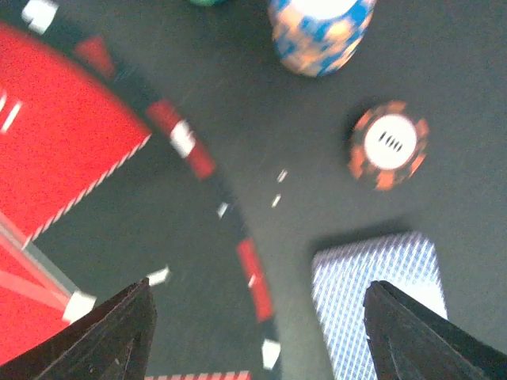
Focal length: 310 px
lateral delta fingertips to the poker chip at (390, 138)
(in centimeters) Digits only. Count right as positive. 6.8
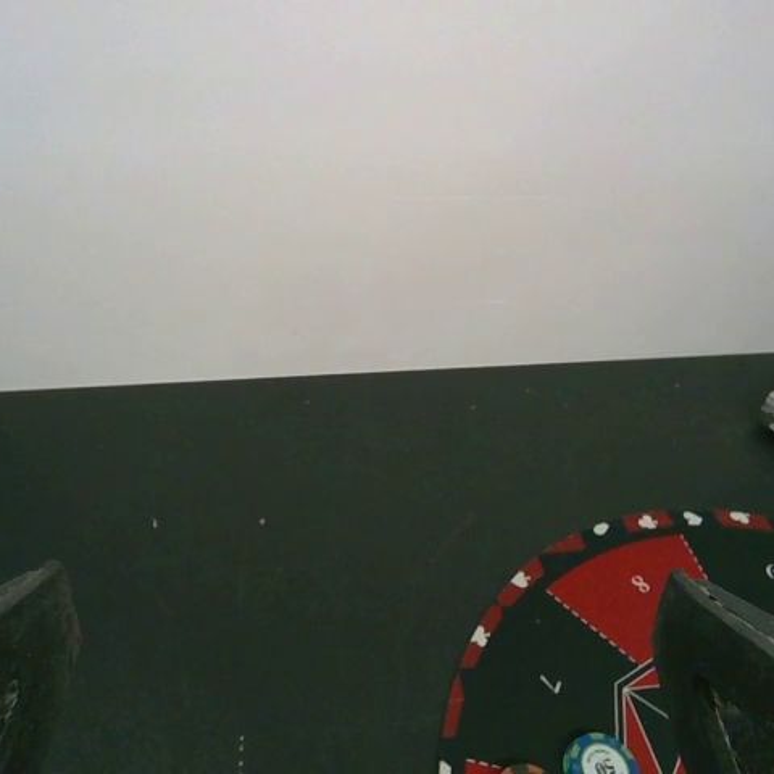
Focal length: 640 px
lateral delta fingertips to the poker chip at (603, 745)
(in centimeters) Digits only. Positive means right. 14.1
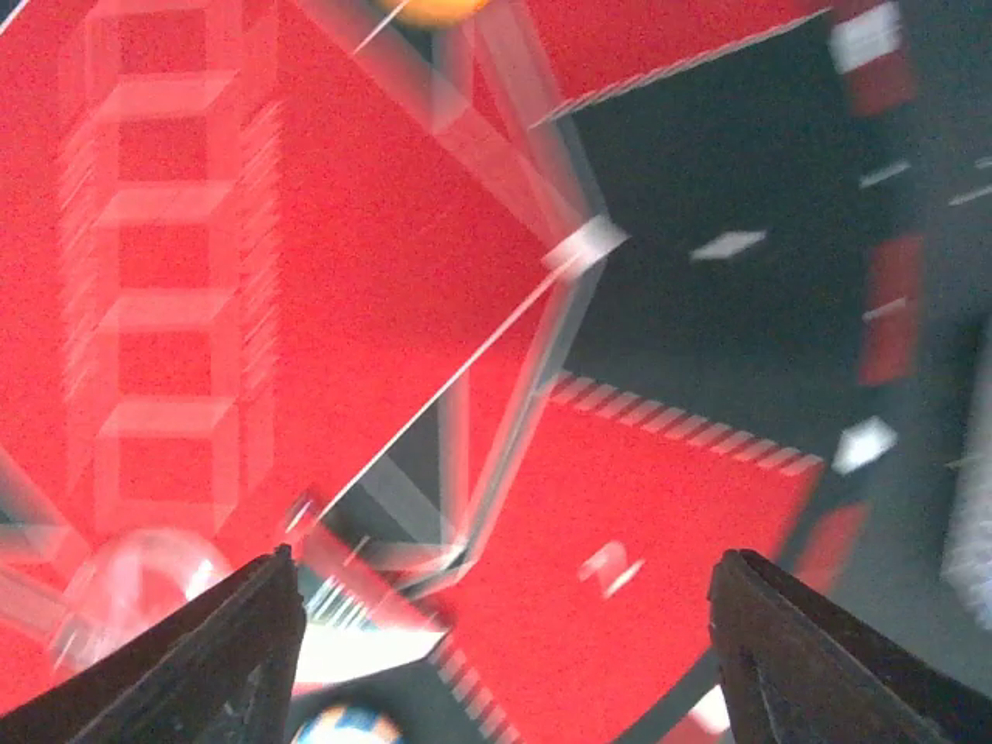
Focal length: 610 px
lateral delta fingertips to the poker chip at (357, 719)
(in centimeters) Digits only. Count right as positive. -4.9
